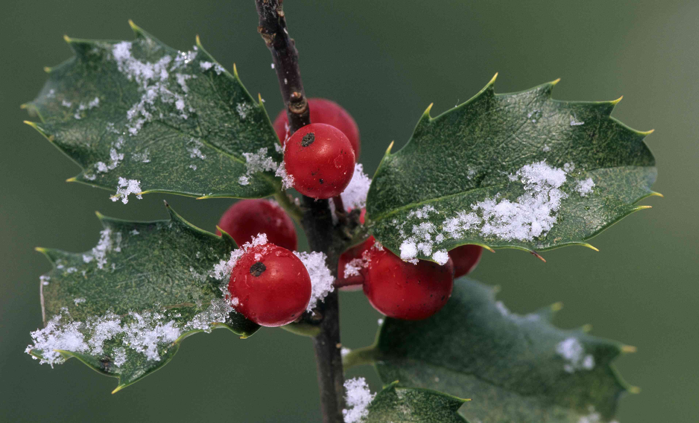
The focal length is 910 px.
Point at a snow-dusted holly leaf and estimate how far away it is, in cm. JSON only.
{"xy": [509, 176], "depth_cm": 9.4}
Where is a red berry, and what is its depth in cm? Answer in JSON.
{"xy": [407, 286], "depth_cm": 9.5}
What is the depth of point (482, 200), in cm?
9.4
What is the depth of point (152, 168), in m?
0.098
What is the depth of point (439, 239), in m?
0.092
